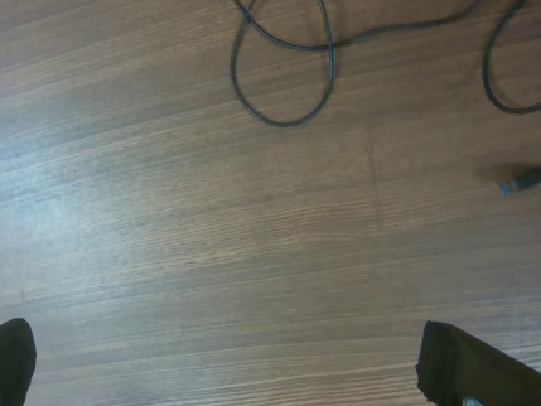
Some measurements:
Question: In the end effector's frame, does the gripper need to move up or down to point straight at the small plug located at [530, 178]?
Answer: Down.

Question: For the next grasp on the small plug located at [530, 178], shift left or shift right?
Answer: right

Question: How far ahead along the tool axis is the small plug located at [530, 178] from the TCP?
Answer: About 0.254 m.

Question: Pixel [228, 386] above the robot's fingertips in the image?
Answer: No.

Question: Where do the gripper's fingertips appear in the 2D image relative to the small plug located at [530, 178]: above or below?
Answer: Below.

